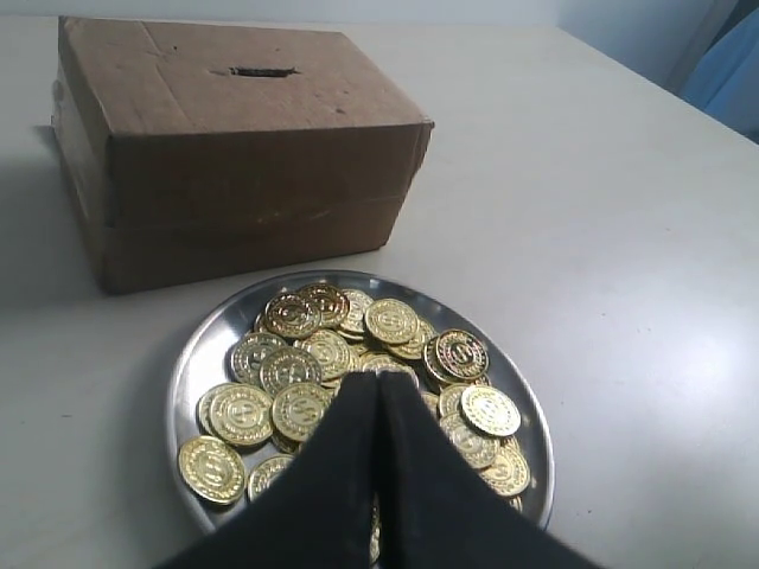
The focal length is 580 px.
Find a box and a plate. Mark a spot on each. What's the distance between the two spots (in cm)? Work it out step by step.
Box: at (228, 148), depth: about 30.0 cm
Plate: at (202, 368), depth: about 29.7 cm
Gap in the image plane: about 11.3 cm
Depth gap = 30.0 - 29.7 = 0.3 cm
Straight-line distance = sqrt(gap in the image plane^2 + depth gap^2) = sqrt(11.3^2 + 0.3^2) = 11.3 cm
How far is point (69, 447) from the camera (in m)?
0.260
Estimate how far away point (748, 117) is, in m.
1.309
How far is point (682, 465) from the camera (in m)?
0.349
